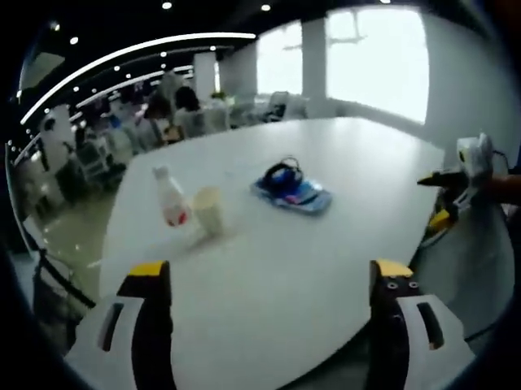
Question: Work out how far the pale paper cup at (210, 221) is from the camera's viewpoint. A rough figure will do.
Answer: 32 centimeters

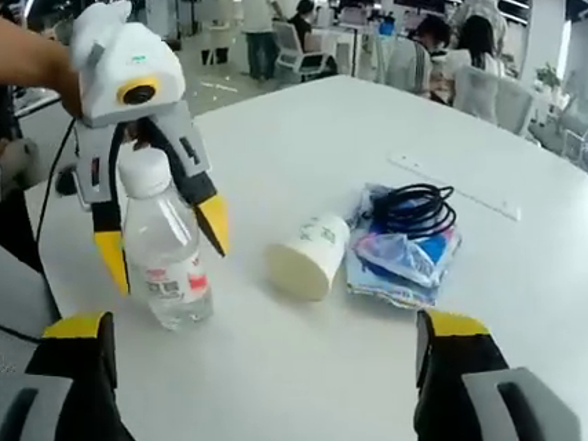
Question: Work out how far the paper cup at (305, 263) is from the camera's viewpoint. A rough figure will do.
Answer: 26 centimeters

